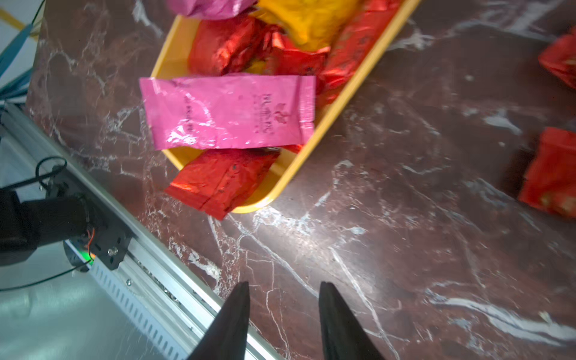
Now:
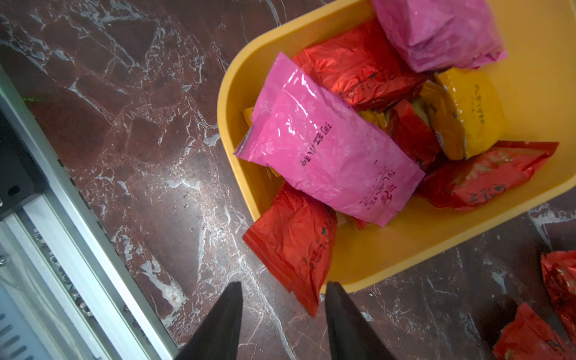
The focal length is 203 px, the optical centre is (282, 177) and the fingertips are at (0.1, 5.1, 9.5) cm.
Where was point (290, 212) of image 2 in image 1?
[204, 166]
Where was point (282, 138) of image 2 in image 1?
[170, 123]
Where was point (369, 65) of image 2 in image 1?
[216, 37]
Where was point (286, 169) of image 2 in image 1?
[185, 140]
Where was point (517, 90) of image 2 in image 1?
out of view
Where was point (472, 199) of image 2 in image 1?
[344, 67]
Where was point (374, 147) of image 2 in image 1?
[230, 88]
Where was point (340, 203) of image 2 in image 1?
[241, 142]
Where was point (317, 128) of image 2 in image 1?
[183, 103]
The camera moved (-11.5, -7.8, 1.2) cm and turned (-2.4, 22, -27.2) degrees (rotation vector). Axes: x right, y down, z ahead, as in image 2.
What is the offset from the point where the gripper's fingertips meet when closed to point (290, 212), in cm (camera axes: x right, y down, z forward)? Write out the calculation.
Same point in image 1: (204, 166)
Lens distortion: small
Corrected for the turn = (204, 166) rotated by (2.4, -22, 27.2) degrees = (117, 88)
Parallax in x = 117 − 290 = -173 px
Pixels from centre = 117 − 282 = -165 px
Depth = (focal length × move right − pixels from centre × move ahead) / parallax = (203 × (-11.5) − (-165) × 1.2) / (-173) = (-2334.5 − (-198)) / (-173) = -2136.5 / (-173) = 12.3 cm
Right of the camera = (x − centre x) × depth / focal length = (290 − 282) × 12.3 / 203 = 0.5 cm
Down from the camera = (y − centre y) × depth / focal length = (212 − 177) × 12.3 / 203 = 2.1 cm
Offset = (right, down, depth) − fingertips = (0.5, 2.1, 12.3) − (0.1, 5.1, 9.5) = (0.4, -3.0, 2.8) cm
Between the fingers? no
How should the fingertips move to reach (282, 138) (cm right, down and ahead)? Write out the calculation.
Same point in image 1: (170, 123)
Lens distortion: small
Corrected for the turn = (170, 123) rotated by (2.4, -22, 27.2) degrees = (94, 10)
Parallax in x = 94 − 282 = -188 px
Pixels from centre = 94 − 282 = -188 px
Depth = (focal length × move right − pixels from centre × move ahead) / parallax = (203 × (-11.5) − (-188) × 1.2) / (-188) = (-2334.5 − (-225.6)) / (-188) = -2108.9 / (-188) = 11.2 cm
Right of the camera ≈ 0.0 cm
Down from the camera ≈ -2.0 cm
Offset = (right, down, depth) − fingertips = (0.0, -2.0, 11.2) − (0.1, 5.1, 9.5) = (-0.1, -7.1, 1.7) cm
Between the fingers? no
